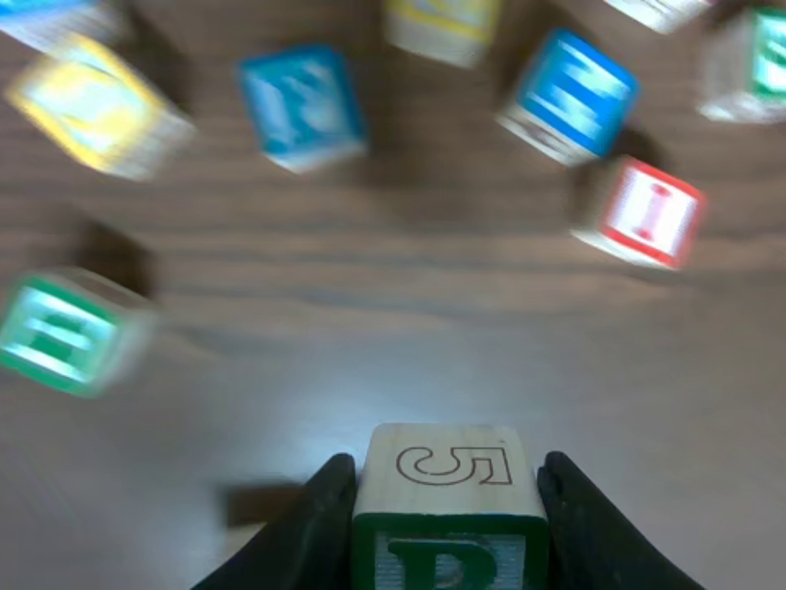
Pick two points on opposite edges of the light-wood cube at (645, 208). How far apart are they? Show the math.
True size ≈ 3.2 cm
Edges: (623, 257), (662, 172)
Size in the image = sqrt((662 - 623)^2 + (257 - 172)^2) = 94 px
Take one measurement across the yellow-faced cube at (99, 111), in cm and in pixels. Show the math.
True size ≈ 3.2 cm
Edges: (65, 151), (135, 72)
Size in the image = sqrt((135 - 65)^2 + (151 - 72)^2) = 106 px
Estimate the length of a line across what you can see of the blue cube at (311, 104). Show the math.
True size ≈ 3.1 cm
Edges: (257, 121), (352, 92)
Size in the image = sqrt((352 - 257)^2 + (121 - 92)^2) = 99 px
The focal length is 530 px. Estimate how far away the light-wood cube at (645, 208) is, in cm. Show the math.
Distance = focal length * true size / size in the image = 530 * 3.2 / 94 = 18.0 cm
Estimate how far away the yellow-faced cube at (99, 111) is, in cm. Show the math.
Distance = focal length * true size / size in the image = 530 * 3.2 / 106 = 16.0 cm
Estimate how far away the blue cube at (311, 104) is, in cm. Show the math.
Distance = focal length * true size / size in the image = 530 * 3.1 / 99 = 16.6 cm
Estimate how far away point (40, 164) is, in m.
0.186
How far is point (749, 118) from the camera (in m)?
0.214
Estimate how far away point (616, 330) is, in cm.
22.3
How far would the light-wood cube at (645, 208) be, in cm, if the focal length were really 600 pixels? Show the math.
Distance = focal length * true size / size in the image = 600 * 3.2 / 94 = 20.4 cm
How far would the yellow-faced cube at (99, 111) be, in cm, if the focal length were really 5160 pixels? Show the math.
Distance = focal length * true size / size in the image = 5160 * 3.2 / 106 = 155.8 cm
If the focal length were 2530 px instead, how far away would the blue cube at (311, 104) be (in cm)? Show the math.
Distance = focal length * true size / size in the image = 2530 * 3.1 / 99 = 79.2 cm
